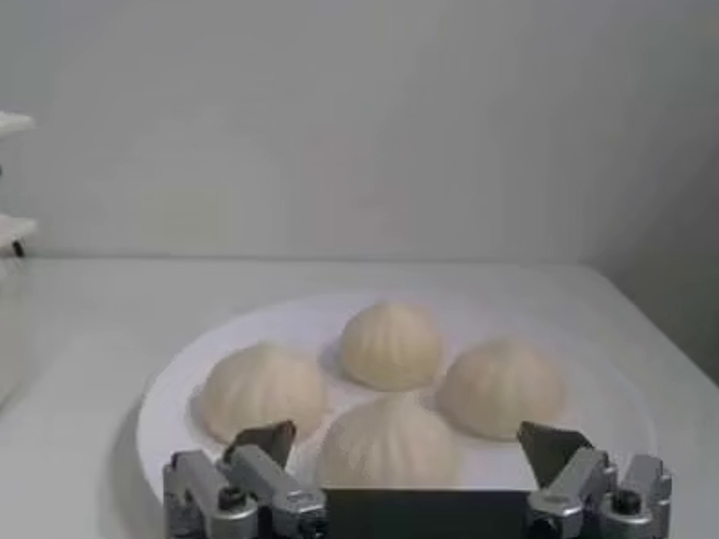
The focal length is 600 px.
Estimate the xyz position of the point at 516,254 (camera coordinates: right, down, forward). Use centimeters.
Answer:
(17.9, -1.6, 67.3)

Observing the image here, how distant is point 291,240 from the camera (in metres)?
0.670

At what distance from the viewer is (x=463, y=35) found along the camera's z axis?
0.581 m

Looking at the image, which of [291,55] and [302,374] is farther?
[291,55]

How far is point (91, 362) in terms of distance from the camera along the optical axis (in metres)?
0.467

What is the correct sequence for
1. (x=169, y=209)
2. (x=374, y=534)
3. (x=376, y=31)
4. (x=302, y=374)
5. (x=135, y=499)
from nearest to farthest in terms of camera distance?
(x=374, y=534), (x=135, y=499), (x=302, y=374), (x=376, y=31), (x=169, y=209)

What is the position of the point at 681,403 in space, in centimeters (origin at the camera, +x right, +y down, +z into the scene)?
(26.1, 10.9, 46.6)

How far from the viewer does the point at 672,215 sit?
0.650 metres

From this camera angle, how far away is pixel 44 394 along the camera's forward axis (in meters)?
0.422

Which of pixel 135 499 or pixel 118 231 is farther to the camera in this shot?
pixel 118 231

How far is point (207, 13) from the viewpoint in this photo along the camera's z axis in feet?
1.893

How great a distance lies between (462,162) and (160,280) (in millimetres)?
337

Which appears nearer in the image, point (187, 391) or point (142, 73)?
point (187, 391)

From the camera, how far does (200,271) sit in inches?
25.68

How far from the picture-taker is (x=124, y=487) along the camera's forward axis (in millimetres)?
344

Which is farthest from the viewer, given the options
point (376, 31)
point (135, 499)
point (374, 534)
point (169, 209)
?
point (169, 209)

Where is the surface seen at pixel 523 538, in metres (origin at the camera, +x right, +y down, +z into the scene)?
(0.040, 0.065, 0.140)

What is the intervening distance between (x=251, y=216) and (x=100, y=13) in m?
0.239

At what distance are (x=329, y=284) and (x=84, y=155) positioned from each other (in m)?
0.289

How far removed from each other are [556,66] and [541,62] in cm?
1.5

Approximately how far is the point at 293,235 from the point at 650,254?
1.338ft

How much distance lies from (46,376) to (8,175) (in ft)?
0.994

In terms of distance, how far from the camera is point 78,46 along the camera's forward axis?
1.947 ft
